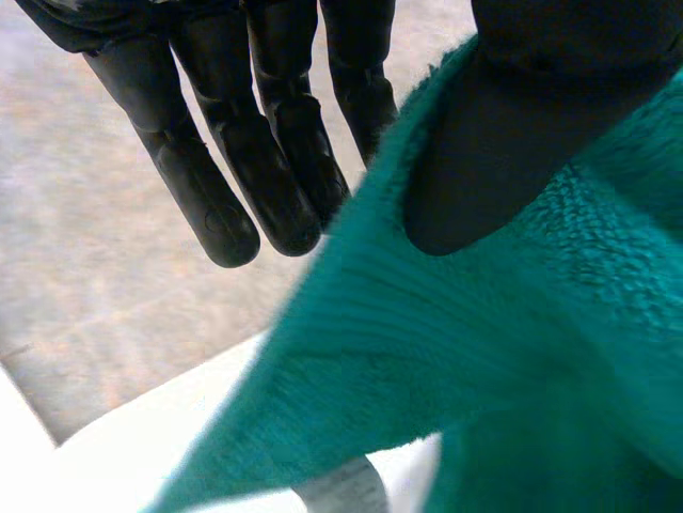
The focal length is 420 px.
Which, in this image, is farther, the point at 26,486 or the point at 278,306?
the point at 278,306

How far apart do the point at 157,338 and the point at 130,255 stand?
0.126 m

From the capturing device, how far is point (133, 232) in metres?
0.587

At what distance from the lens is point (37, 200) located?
545 millimetres

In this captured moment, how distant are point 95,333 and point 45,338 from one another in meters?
0.061

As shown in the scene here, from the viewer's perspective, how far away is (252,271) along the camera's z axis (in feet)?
2.126

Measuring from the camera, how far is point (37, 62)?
0.525 metres

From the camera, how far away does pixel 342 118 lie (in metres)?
0.663

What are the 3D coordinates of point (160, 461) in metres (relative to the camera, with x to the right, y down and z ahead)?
(-0.192, 0.212, 0.438)

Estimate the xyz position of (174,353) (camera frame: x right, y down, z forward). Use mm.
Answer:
(-251, 139, 625)

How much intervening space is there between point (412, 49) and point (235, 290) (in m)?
0.483

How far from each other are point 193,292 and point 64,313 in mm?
171

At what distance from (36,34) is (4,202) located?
0.706 ft

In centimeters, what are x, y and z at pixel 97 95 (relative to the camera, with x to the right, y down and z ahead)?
(-32.5, -21.8, 55.1)

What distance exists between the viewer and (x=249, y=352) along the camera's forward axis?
24.38 inches

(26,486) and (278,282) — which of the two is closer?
(26,486)

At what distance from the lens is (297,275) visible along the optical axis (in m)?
0.671

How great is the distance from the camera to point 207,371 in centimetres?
60.8

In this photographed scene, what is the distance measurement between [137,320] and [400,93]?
0.541m

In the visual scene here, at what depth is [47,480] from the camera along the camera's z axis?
48.8cm
